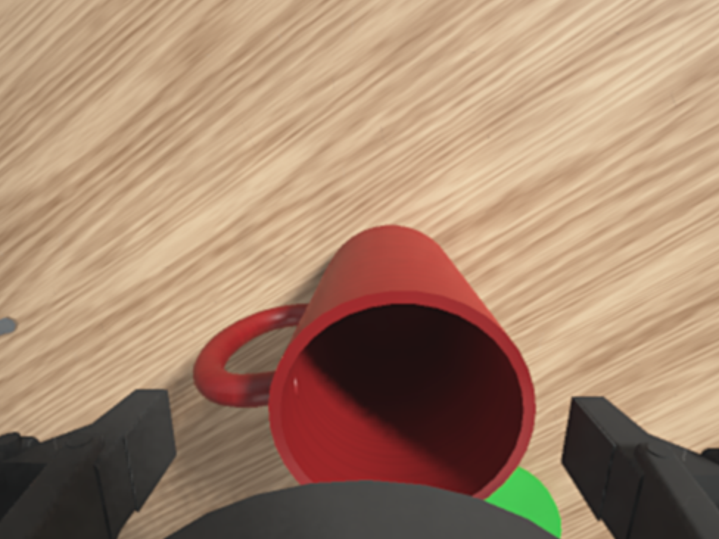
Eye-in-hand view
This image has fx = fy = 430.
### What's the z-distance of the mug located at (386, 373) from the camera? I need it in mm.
191 mm

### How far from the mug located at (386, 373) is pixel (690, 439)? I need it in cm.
17.5 cm

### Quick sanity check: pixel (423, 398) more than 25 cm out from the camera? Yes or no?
no

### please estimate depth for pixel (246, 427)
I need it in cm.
23.4 cm

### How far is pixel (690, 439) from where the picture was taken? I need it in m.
0.224 m

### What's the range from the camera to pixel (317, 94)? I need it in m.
0.194 m

